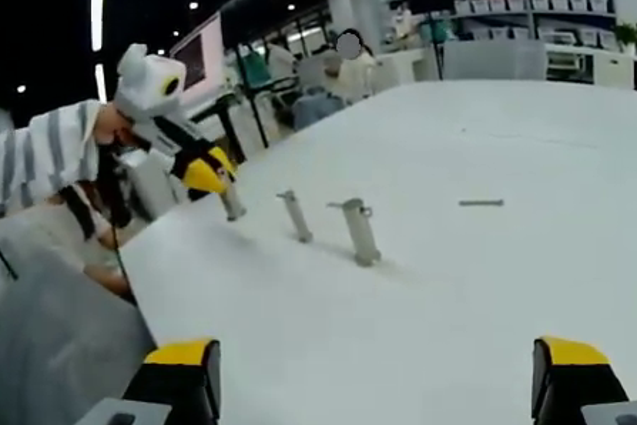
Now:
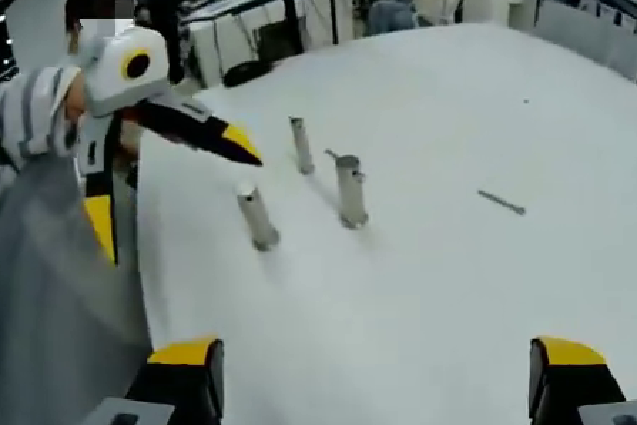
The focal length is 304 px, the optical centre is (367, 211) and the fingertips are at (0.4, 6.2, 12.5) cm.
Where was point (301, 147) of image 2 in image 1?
[297, 218]
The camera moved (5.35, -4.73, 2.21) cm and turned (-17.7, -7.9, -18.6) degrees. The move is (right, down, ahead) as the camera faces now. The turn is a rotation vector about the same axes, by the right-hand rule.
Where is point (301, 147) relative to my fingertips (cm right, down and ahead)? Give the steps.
In image 1: (297, 218)
Lens distortion: small
Without the rotation = (297, 218) rotated by (17.7, 7.9, 18.6) degrees = (354, 107)
Shift in x = 354 - 301 = 53 px
Pixels from centre = 354 - 367 = -13 px
Depth = (focal length * move right - pixels from centre * move ahead) / shift = (304 * 5.35 - (-13) * 2.21) / 53 = (1626.4 - (-28.73)) / 53 = 1655.13 / 53 = 31.2 cm
Right of the camera ~ -7.0 cm
Down from the camera ~ -6.8 cm
From the fingertips = (right, down, depth) - fingertips = (-7.0, -6.8, 31.2) - (0.4, 6.2, 12.5) = (-7.4, -13.0, 18.7) cm
Between the fingers? no
